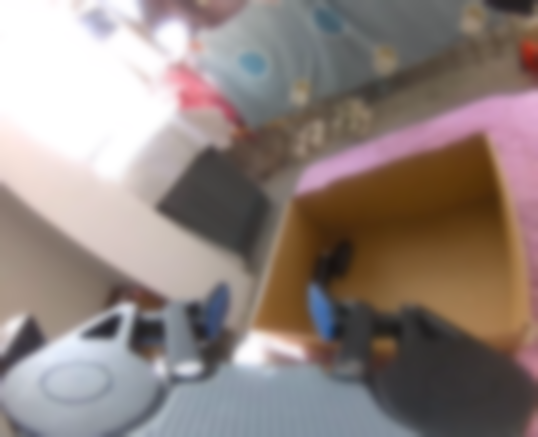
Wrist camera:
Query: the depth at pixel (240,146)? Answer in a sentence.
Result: The distance from the camera to pixel (240,146) comes out to 196.4 cm.
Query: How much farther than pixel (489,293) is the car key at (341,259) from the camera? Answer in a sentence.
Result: Relative to pixel (489,293), the car key at (341,259) is further back by 17.8 cm.
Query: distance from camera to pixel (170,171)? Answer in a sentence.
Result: The distance from the camera to pixel (170,171) is 113.0 cm.
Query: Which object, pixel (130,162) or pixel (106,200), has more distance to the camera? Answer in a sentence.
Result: In terms of distance to the camera, between pixel (130,162) and pixel (106,200) the larger belongs to pixel (130,162).
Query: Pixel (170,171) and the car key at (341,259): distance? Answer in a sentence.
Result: In the real scene, pixel (170,171) and the car key at (341,259) are separated by 93.6 cm, point to point.
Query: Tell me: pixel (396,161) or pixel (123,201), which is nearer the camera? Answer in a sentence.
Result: Between pixel (123,201) and pixel (396,161), the nearer to the camera turns out to be pixel (396,161).
